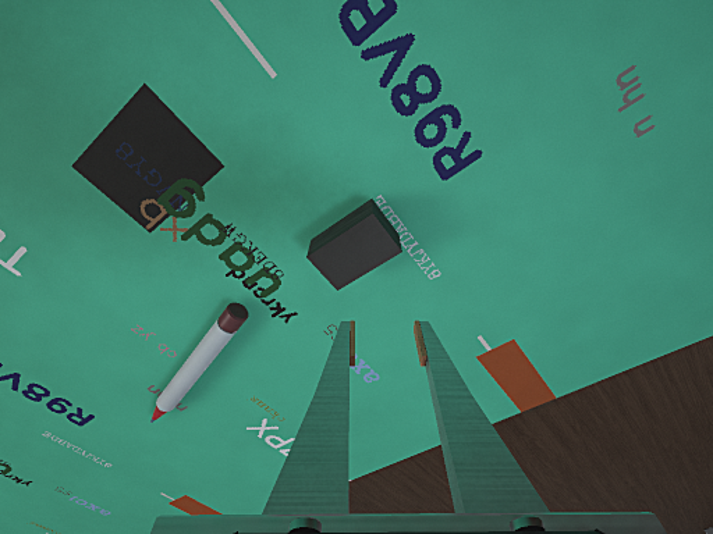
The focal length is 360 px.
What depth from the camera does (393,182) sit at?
167 millimetres

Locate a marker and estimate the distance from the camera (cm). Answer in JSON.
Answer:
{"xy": [201, 358], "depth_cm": 21.2}

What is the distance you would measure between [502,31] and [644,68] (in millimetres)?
59

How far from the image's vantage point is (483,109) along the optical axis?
0.150 m

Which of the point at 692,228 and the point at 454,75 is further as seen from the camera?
the point at 692,228

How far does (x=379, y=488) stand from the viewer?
2054 mm

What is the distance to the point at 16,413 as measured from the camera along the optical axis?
0.860 feet

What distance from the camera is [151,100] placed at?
150mm

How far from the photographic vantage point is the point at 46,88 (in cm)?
14.8

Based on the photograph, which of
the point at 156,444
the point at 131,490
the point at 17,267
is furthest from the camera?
the point at 131,490

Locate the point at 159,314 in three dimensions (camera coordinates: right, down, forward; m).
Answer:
(-0.115, 0.028, 0.211)

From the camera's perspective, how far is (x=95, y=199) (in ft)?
0.570

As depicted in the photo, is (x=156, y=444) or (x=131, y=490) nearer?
(x=156, y=444)

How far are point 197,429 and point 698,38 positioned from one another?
34.8 cm

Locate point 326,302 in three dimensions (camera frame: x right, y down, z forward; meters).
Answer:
(-0.017, 0.020, 0.205)

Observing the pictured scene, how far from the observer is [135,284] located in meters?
0.200

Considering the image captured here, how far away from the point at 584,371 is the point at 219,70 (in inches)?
10.32

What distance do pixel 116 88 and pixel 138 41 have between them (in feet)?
0.072

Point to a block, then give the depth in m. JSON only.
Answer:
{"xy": [354, 245], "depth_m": 0.165}
